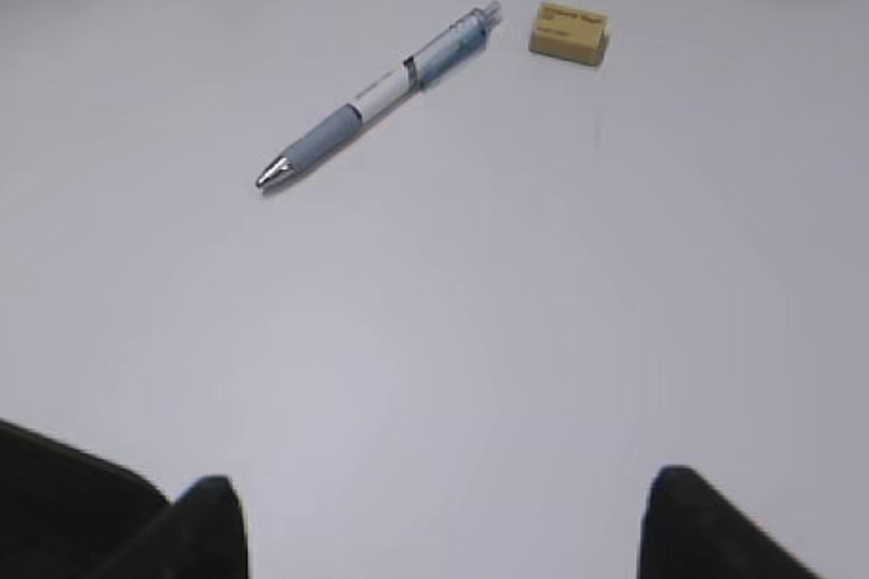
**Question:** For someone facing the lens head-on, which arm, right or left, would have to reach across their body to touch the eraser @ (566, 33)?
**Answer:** right

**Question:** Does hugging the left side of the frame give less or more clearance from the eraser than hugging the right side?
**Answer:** more

